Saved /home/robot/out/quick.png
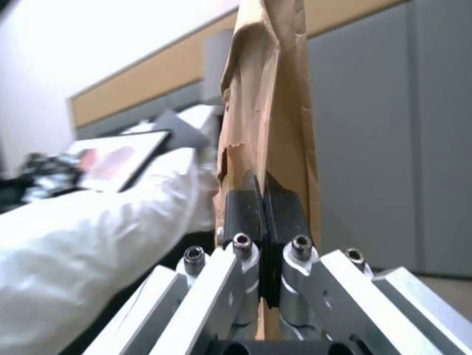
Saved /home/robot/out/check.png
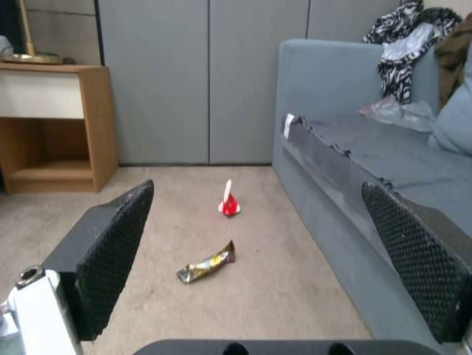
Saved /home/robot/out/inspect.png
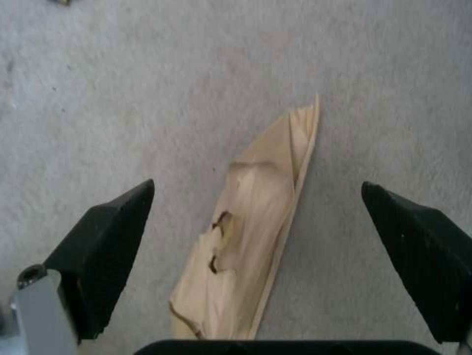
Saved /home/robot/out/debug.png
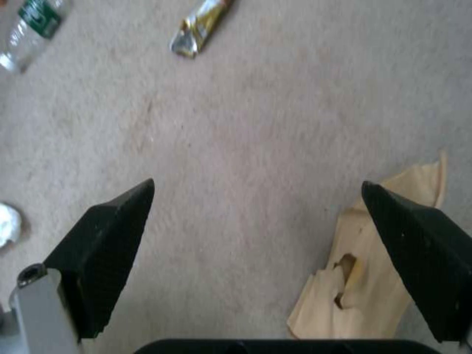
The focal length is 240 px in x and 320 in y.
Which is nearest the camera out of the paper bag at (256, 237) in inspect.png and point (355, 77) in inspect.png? The paper bag at (256, 237) in inspect.png is closer.
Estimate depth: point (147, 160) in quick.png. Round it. It's about 38 inches away.
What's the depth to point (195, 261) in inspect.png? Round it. Approximately 8 inches.
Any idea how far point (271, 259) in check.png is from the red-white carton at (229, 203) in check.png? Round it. Somewhere around 12 inches.
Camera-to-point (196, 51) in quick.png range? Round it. It's roughly 59 inches from the lens.
